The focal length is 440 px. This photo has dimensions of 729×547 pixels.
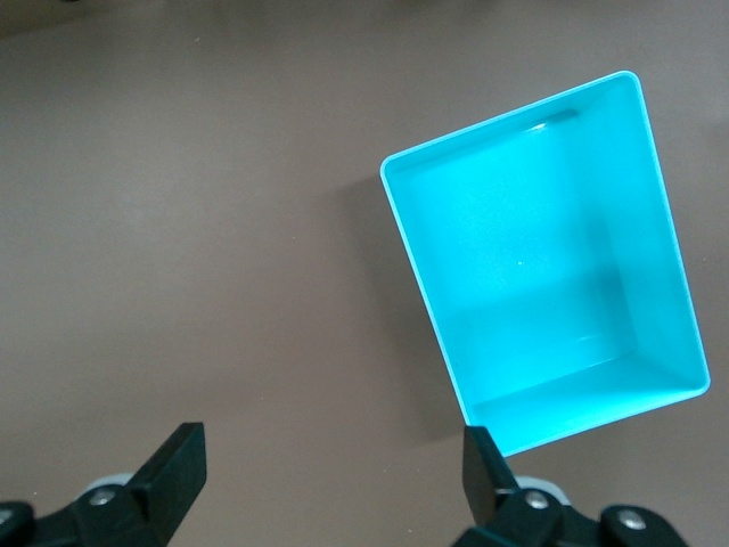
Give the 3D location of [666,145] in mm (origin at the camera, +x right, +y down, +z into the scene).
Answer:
(336, -146, 489)

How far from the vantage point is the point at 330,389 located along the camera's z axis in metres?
0.542

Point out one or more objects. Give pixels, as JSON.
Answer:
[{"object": "turquoise bin", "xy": [393, 181]}]

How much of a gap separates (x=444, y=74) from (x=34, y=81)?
45.8cm

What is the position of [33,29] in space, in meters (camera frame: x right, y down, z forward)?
(-0.366, -0.270, 0.481)

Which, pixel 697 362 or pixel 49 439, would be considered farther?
pixel 49 439

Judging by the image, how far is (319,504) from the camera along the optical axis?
1.863 ft

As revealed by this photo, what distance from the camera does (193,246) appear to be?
1.693ft

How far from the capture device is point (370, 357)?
0.534 m

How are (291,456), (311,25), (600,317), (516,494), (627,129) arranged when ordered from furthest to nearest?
1. (291,456)
2. (600,317)
3. (311,25)
4. (627,129)
5. (516,494)

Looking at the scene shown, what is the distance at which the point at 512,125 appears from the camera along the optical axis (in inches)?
17.72

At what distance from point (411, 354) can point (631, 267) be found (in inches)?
10.38

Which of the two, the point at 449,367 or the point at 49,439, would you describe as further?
the point at 49,439

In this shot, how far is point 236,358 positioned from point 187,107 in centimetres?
29.6

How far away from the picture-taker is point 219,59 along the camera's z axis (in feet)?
1.583

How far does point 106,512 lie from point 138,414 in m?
0.519

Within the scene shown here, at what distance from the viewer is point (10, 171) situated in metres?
0.506

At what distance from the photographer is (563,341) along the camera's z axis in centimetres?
52.7
